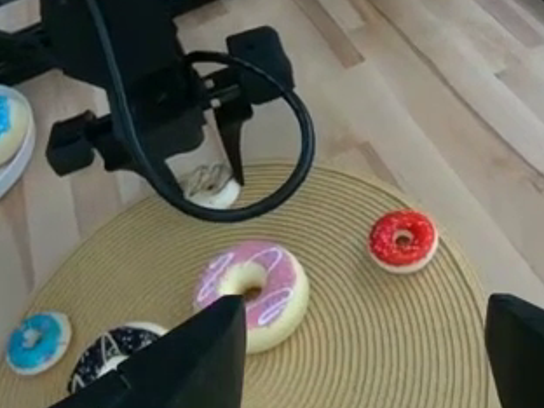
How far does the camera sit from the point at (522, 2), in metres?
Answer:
about 0.548 m
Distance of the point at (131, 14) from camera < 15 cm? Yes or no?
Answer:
no
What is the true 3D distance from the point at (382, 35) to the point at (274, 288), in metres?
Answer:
about 0.310 m
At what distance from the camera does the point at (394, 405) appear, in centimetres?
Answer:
about 34.5 cm
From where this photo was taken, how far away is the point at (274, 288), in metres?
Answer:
about 0.389 m
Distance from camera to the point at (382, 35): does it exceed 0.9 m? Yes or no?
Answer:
no
